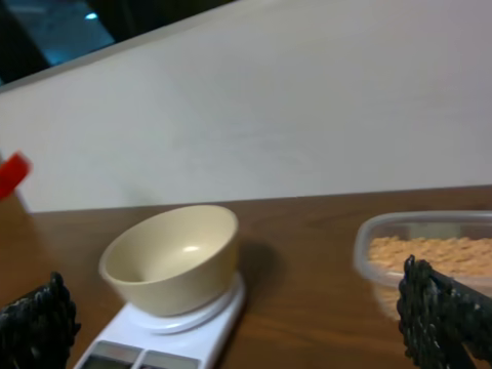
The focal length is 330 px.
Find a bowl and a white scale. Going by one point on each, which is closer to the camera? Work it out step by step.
Bowl: pixel (167, 264), depth ≈ 46.0 cm
White scale: pixel (145, 341), depth ≈ 36.7 cm
Depths: 36.7 < 46.0
Closer to the camera: white scale
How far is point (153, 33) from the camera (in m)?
0.646
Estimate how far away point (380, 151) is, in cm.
56.6
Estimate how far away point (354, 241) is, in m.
0.474
